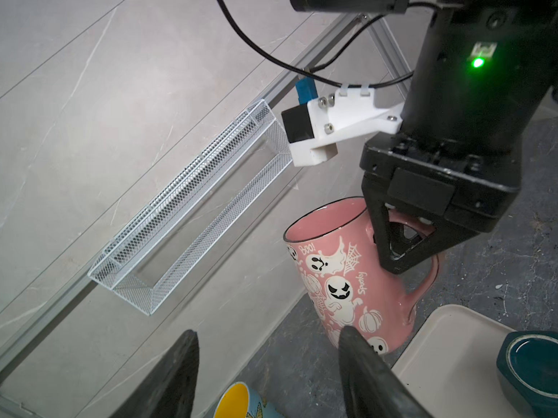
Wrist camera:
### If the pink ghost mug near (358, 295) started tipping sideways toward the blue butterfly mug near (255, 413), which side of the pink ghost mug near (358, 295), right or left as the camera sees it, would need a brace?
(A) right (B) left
B

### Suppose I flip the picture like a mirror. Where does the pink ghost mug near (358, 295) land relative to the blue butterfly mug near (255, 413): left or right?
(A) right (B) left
B

